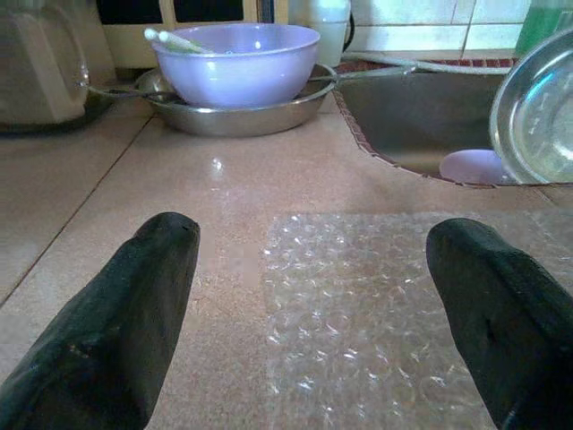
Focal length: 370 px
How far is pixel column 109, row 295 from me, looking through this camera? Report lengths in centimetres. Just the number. 6.3
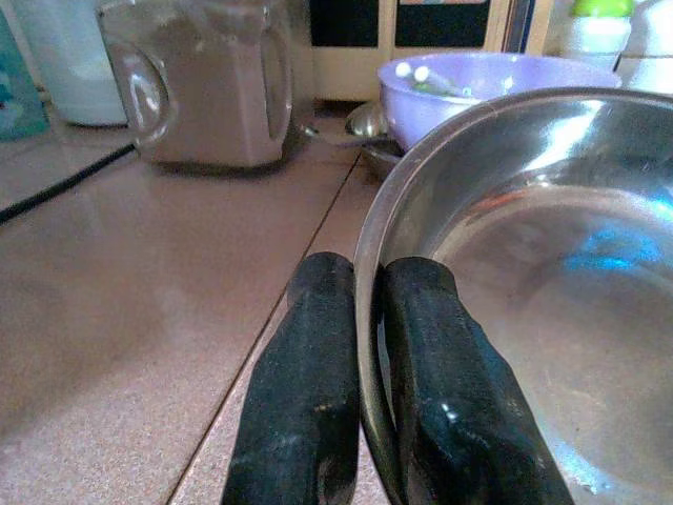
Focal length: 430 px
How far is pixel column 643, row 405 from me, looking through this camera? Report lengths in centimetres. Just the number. 11.1
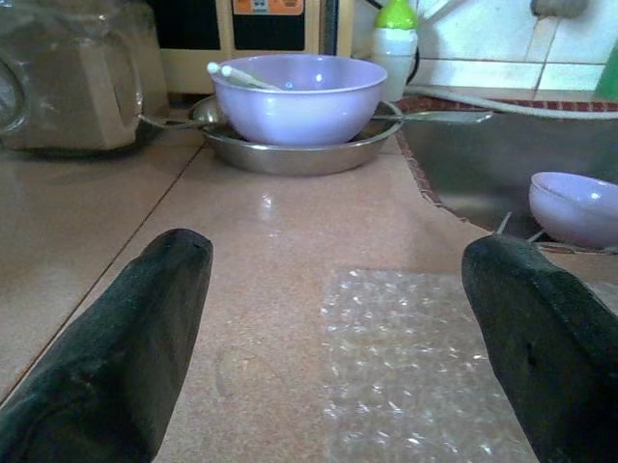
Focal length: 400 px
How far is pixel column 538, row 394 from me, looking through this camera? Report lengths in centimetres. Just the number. 6.9
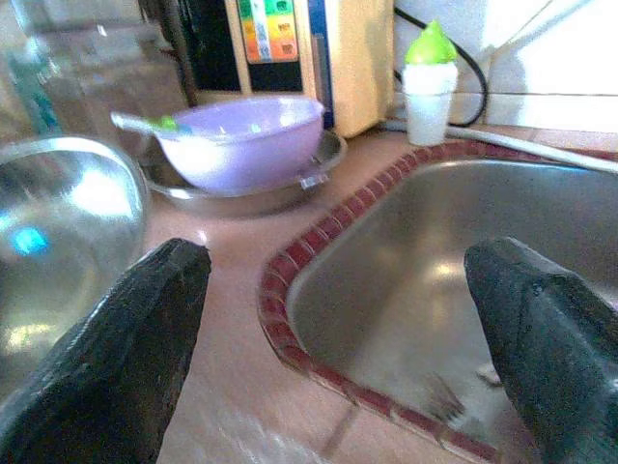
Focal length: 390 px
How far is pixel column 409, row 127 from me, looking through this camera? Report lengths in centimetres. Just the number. 40.7
